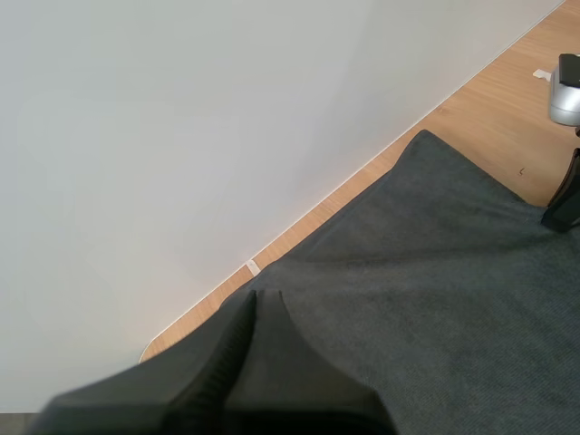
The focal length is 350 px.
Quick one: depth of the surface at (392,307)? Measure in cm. About 37.9 centimetres from the camera.
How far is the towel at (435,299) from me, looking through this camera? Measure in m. I'd estimate 0.365 metres.
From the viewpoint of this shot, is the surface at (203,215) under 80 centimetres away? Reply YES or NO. YES
